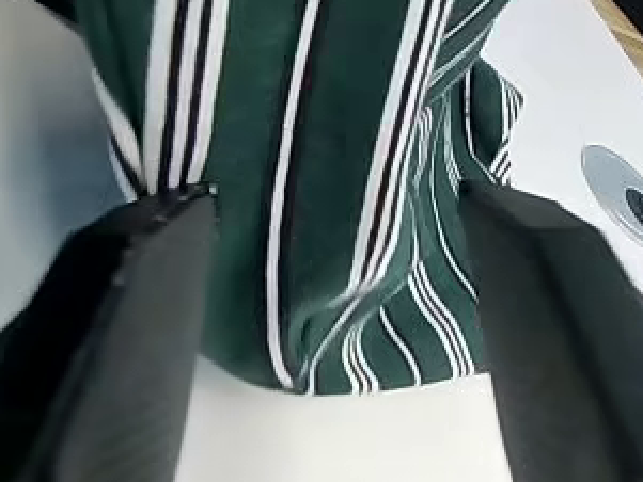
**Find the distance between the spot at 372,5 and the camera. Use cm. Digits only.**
9.9

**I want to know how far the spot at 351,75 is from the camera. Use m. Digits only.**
0.104

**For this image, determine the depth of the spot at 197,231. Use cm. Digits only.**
9.4

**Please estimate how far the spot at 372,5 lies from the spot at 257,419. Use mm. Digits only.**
90

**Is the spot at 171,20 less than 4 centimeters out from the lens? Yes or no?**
No

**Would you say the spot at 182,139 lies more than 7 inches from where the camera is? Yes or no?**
No

